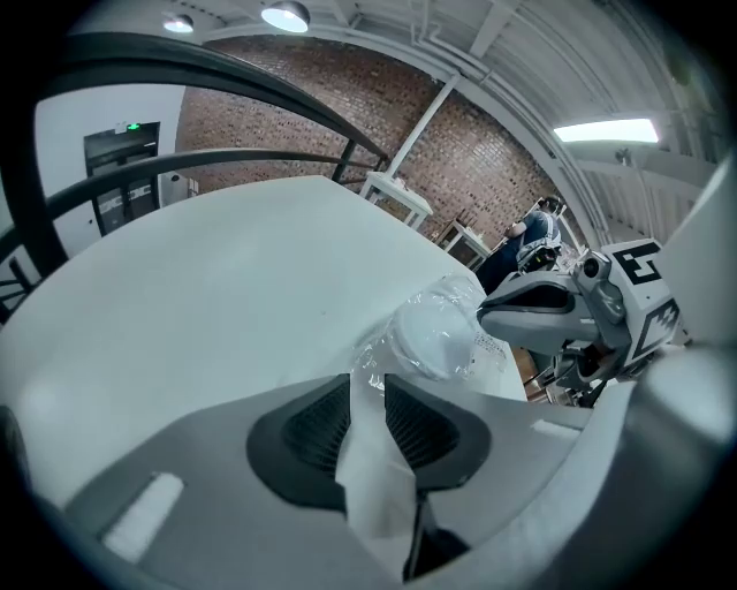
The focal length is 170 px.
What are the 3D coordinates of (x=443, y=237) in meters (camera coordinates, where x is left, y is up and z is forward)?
(-1.198, 0.833, 2.552)

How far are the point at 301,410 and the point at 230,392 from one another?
55 mm

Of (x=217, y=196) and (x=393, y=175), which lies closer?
(x=217, y=196)

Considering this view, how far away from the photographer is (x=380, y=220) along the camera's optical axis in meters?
0.419

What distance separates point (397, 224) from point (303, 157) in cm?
54.8

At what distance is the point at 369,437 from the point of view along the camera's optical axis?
0.321ft

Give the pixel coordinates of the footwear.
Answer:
(433,340)

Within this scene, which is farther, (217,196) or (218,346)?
(217,196)

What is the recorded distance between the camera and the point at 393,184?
1.272m

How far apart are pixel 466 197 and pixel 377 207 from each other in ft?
8.262

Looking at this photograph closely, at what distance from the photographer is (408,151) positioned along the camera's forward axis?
1.997 m

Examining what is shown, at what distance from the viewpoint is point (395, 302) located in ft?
0.720

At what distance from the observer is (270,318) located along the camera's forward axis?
0.123 metres

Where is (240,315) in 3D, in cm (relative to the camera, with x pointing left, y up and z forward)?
(9.5, -1.8, 11.2)

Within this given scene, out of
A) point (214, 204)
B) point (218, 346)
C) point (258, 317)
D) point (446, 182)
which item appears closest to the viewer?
point (218, 346)

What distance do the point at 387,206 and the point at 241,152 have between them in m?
2.446

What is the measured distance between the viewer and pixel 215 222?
150 mm

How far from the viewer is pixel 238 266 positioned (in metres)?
0.136
